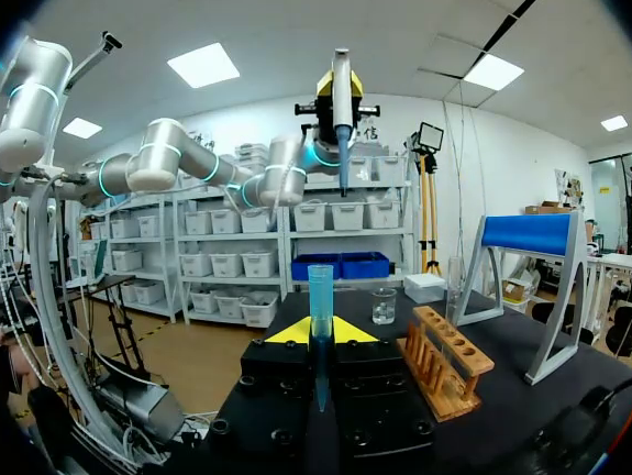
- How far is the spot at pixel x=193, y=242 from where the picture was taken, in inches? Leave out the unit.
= 100.5
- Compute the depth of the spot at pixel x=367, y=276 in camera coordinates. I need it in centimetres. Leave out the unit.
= 193.9
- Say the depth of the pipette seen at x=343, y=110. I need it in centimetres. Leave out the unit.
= 25.6
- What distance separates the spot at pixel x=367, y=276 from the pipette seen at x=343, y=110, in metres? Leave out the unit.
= 1.801
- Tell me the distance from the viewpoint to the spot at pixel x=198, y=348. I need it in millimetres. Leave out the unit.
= 1666
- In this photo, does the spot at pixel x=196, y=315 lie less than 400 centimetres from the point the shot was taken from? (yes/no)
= yes
